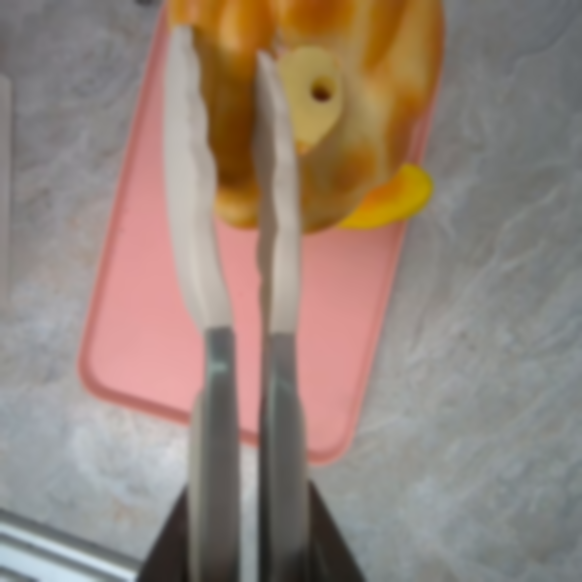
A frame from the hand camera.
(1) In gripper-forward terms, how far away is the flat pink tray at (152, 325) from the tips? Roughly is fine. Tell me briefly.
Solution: Around 22 cm forward.
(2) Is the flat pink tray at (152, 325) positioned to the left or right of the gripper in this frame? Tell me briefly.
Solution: Pretty sure it's left.
